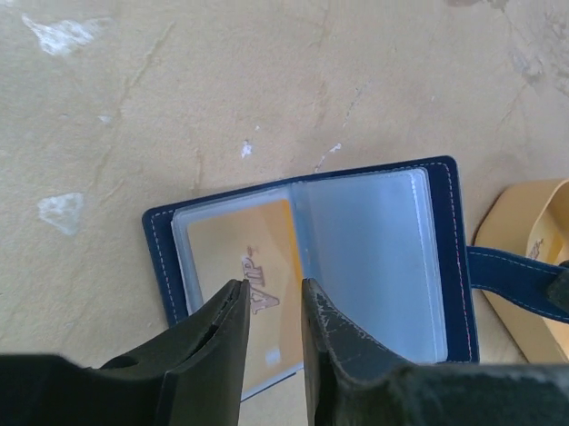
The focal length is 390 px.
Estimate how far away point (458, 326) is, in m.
0.170
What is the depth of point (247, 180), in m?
0.194
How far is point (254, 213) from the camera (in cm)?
19.4
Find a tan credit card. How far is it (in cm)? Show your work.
Location: (244, 240)
Edge pixels: (236, 212), (277, 375)
Size in pixels = √((277 − 236)² + (375 − 212)²) = 168 px
Physical size ≈ 8.8 cm
Distance = focal length × physical size ÷ size in pixels = 390 × 8.8 ÷ 168 = 20.4 cm
